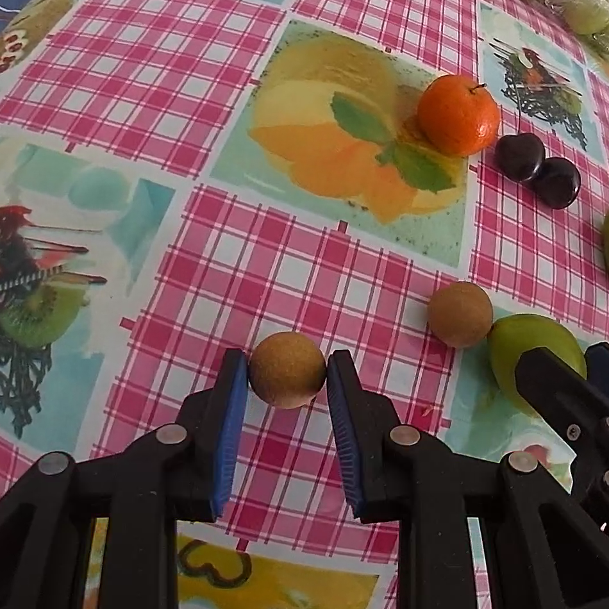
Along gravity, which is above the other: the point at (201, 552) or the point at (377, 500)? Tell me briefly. It's the point at (377, 500).
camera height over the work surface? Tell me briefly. The camera is at 14.0 centimetres.
